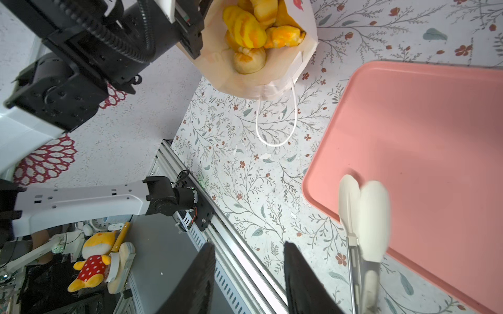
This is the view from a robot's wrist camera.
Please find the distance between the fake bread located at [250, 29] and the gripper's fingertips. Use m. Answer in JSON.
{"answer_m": 0.360}
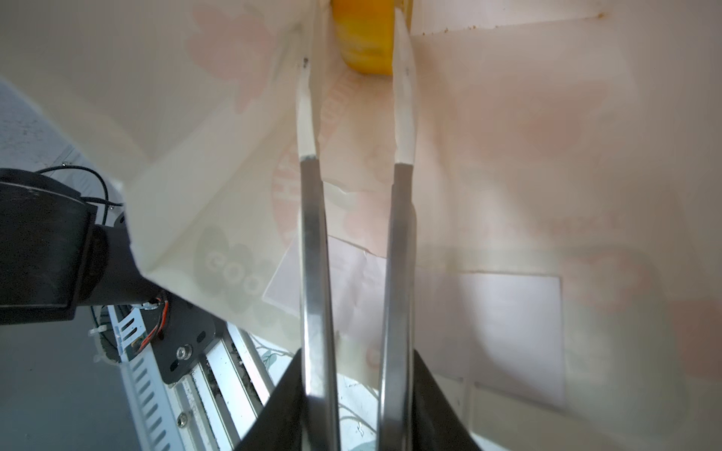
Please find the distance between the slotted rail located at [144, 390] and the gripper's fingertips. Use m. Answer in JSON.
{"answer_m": 0.266}
